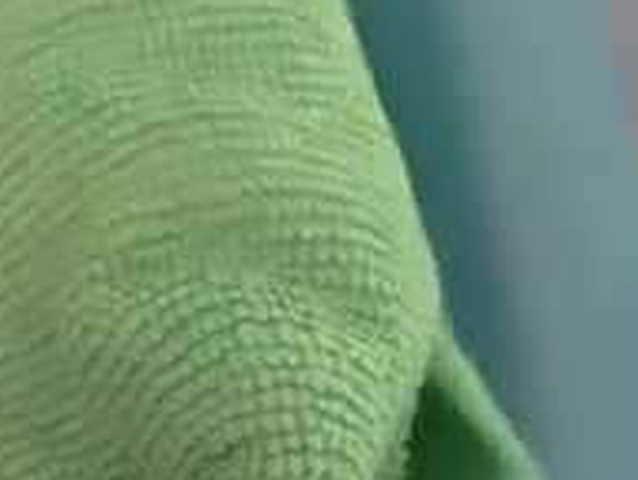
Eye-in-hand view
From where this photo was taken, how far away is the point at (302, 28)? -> It's about 12.1 centimeters away.
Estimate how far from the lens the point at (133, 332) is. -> The depth is 10.1 centimeters.
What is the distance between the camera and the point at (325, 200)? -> 10.8 centimeters or so.
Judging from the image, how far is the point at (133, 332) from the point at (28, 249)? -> 1.8 centimeters
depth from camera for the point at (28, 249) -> It's about 11.1 centimeters away.
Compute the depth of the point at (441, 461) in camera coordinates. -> About 11.6 centimeters.
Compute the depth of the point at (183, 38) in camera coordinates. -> The camera is 11.7 centimeters from the point at (183, 38).
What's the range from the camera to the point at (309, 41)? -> Its depth is about 12.1 centimeters.
